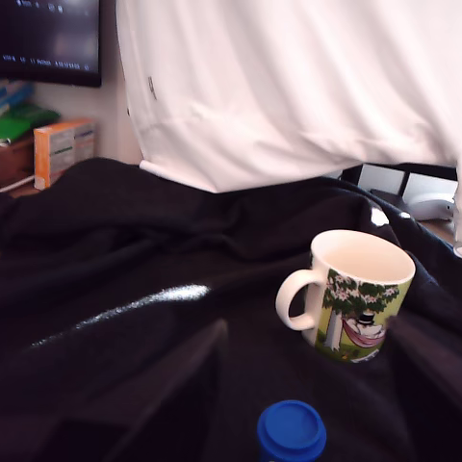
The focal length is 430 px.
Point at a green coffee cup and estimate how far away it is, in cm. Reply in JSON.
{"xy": [362, 300], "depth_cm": 30.7}
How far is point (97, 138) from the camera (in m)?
0.59
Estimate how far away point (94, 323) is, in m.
0.32
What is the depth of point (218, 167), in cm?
46.6
